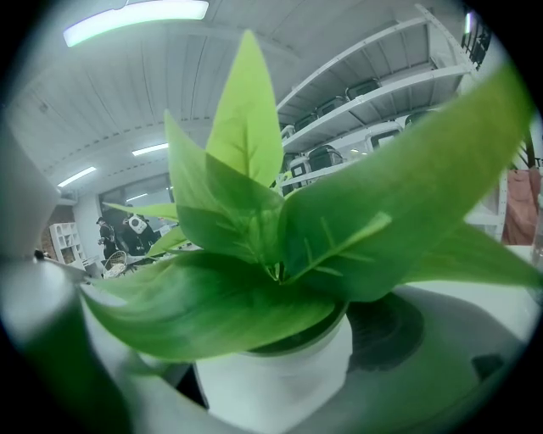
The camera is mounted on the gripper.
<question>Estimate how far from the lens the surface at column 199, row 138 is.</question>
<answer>Estimated at 277.3 centimetres.</answer>
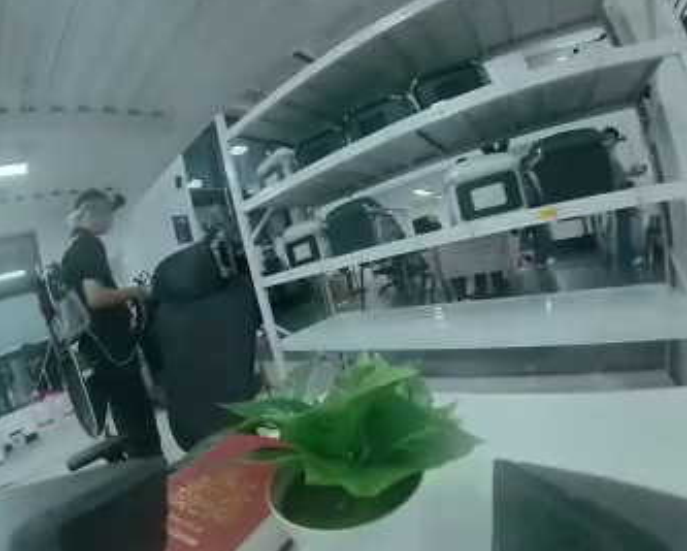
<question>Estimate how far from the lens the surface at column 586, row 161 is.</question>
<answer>Estimated at 87.7 centimetres.</answer>
